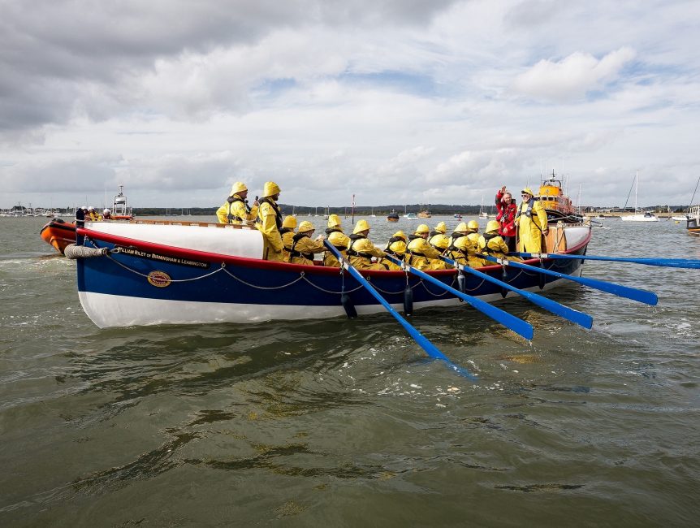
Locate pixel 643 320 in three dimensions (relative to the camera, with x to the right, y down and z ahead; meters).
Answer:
(6.18, 1.19, 9.79)

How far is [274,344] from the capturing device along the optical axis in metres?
7.57

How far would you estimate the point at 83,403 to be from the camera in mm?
5273

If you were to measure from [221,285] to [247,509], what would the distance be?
4.95 m

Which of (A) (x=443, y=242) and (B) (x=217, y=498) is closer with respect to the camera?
(B) (x=217, y=498)

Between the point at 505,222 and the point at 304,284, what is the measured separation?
8921 mm

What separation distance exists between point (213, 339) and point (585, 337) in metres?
6.58

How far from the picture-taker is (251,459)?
4.10 meters

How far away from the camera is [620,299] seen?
12656 millimetres

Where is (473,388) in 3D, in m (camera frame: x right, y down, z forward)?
(1.56, 1.58, 5.89)

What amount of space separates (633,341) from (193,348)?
7.46m

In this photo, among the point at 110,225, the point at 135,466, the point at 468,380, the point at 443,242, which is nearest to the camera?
the point at 135,466

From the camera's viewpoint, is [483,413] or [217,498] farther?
[483,413]

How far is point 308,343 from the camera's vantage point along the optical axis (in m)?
7.74

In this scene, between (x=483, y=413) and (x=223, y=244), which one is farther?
(x=223, y=244)

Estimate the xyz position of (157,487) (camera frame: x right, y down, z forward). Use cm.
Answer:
(-151, 176, 365)

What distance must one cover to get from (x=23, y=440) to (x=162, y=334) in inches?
134

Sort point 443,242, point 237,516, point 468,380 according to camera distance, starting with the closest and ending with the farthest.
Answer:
1. point 237,516
2. point 468,380
3. point 443,242

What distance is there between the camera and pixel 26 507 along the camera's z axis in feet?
11.2

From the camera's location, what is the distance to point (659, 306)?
11.2 m

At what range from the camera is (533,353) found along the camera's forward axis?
24.5ft

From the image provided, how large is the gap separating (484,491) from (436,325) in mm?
5781

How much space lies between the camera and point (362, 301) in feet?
31.1
